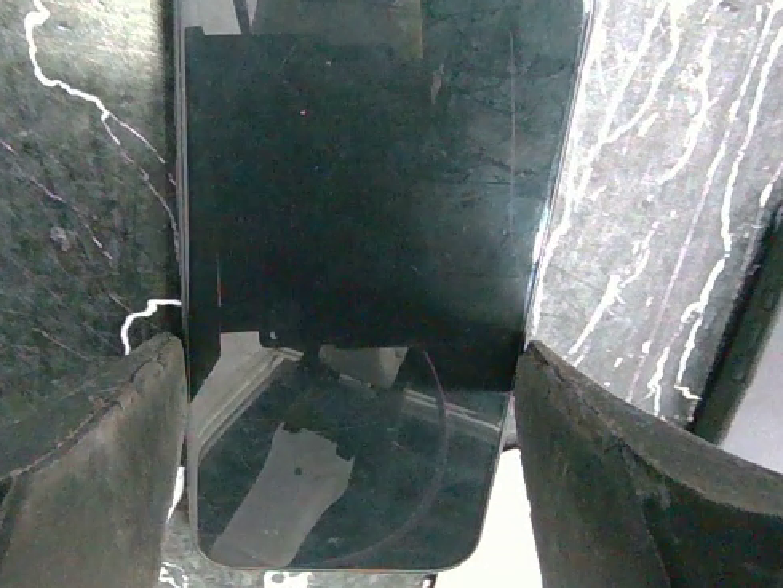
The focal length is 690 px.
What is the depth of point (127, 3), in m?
0.116
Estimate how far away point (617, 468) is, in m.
0.084
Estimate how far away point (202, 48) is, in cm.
12.1
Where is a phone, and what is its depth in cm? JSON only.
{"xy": [381, 37], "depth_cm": 12.9}
